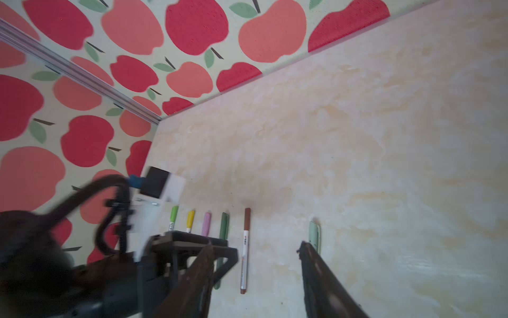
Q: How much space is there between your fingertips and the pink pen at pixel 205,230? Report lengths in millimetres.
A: 371 millimetres
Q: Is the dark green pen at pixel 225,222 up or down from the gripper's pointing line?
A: Down
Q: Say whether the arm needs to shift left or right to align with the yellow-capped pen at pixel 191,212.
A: Left
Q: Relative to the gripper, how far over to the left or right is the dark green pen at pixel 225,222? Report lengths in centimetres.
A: Left by 6.8 centimetres
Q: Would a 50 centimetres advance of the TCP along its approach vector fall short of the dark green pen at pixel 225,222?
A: No
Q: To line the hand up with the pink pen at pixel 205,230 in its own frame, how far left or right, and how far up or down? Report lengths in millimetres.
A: Left by 119 millimetres; down by 259 millimetres
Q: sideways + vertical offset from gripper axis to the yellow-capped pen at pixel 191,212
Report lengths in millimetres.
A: Left by 170 millimetres; down by 260 millimetres
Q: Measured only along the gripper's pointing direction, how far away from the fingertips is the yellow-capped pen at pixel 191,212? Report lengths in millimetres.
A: 292 millimetres
